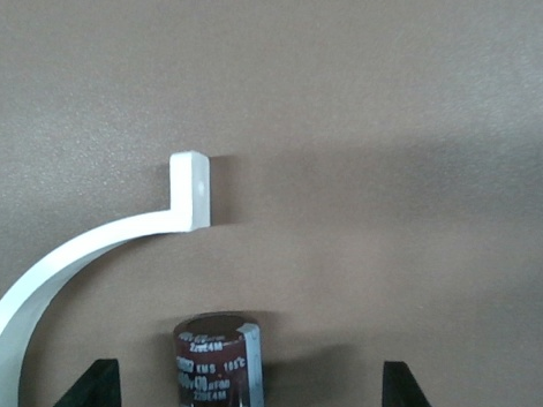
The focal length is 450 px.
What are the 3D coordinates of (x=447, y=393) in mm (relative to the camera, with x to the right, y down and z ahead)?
(66, 72, 164)

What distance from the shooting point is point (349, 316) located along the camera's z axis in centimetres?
16.4

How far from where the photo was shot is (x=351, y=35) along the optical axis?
15.6 cm

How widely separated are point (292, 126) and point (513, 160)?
0.079m

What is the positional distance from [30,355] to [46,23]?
123 millimetres

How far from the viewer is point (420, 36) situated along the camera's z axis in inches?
6.11

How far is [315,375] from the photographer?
0.166 m

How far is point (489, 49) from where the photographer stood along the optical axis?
6.07 inches

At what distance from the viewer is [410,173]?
0.159 m

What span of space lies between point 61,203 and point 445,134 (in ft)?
0.464

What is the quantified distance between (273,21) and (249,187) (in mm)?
58

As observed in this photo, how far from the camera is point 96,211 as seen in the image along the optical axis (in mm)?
165

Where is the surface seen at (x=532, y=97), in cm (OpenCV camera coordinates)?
(9.1, -3.7, 15.5)

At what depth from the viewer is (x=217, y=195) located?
0.533 ft

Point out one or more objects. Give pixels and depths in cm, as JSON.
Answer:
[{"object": "curved white plastic strip", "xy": [57, 273], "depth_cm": 14.3}, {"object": "dark maroon cylindrical electrolytic capacitor", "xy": [220, 391], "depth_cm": 13.9}]
